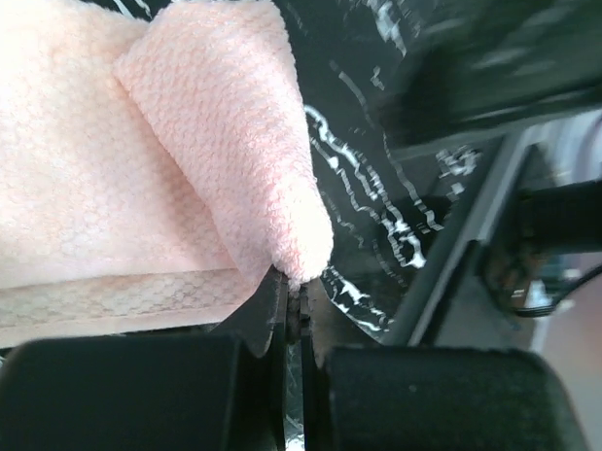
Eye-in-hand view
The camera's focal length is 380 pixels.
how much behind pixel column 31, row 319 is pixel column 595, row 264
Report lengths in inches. Roughly 12.6 in.
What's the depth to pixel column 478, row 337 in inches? 11.7 in from the camera.
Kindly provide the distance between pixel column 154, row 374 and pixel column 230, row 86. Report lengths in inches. Straight line: 4.6 in.
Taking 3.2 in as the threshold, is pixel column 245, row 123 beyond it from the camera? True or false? True
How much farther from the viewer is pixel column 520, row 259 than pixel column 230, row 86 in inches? by 8.4 in
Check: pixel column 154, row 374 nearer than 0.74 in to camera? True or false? False
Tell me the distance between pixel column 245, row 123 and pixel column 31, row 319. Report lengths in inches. Roughly 4.1 in in a straight line.
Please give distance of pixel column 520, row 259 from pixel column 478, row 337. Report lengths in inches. They're about 3.8 in apart.
